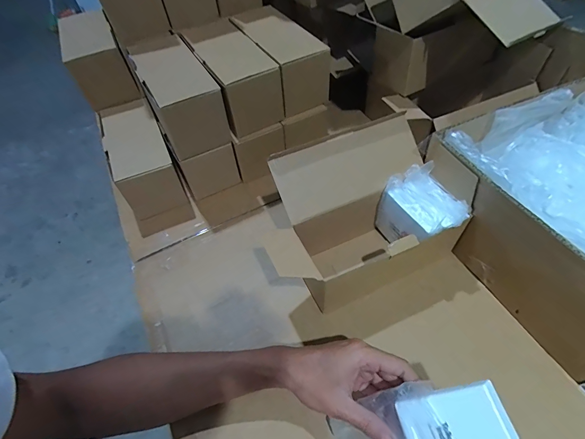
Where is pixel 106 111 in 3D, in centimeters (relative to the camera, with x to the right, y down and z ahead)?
(-34.7, -20.2, 60.1)

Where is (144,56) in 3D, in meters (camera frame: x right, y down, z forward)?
(-0.247, -0.271, 0.538)

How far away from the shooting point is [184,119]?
18.09 inches

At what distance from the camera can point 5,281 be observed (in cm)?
135.6

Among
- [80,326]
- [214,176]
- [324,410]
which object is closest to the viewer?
[324,410]

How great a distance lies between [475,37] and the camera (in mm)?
572

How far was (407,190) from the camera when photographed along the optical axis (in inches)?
16.59

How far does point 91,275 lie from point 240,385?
1311mm

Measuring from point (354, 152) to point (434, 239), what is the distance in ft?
0.643

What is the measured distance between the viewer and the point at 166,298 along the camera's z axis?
0.468m

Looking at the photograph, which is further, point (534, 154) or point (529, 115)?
point (529, 115)

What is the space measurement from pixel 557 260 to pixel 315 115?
41.3 cm

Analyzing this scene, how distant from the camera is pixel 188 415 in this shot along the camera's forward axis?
0.368m

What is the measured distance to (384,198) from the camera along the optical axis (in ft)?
1.498

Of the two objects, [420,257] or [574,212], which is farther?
[420,257]

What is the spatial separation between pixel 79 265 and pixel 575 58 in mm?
1706

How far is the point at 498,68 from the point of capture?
661 mm

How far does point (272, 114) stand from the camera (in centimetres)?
54.4

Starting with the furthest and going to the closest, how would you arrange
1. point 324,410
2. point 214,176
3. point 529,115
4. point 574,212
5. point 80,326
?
1. point 80,326
2. point 214,176
3. point 529,115
4. point 574,212
5. point 324,410

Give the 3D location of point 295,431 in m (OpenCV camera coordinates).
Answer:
(0.003, 0.236, 0.359)

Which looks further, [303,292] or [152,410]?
[303,292]

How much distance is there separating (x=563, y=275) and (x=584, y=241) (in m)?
0.041

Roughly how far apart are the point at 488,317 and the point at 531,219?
15.0 centimetres
